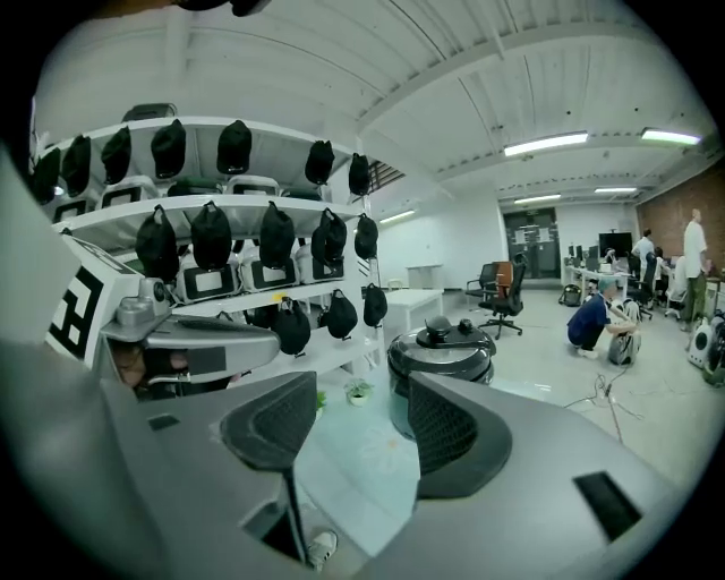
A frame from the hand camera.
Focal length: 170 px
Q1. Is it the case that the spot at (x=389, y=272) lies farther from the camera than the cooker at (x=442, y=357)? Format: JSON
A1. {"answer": true}

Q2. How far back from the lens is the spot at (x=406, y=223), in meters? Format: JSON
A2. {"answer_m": 4.86}

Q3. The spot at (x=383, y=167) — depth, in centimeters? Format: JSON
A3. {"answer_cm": 385}

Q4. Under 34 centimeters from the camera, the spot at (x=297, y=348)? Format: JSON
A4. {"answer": false}

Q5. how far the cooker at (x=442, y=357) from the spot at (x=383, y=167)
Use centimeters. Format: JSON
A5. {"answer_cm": 484}

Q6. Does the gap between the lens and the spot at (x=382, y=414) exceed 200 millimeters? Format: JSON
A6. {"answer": true}

